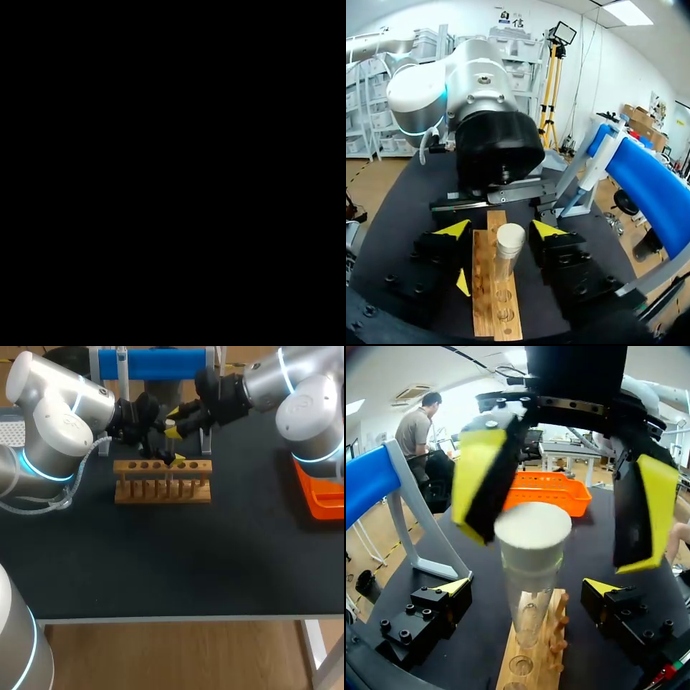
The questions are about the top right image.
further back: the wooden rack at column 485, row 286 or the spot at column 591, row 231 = The spot at column 591, row 231.
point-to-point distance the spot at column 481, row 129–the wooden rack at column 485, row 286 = 265 mm.
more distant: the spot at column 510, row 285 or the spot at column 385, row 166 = The spot at column 385, row 166.
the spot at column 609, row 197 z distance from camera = 1723 mm.
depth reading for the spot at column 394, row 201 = 336 mm.
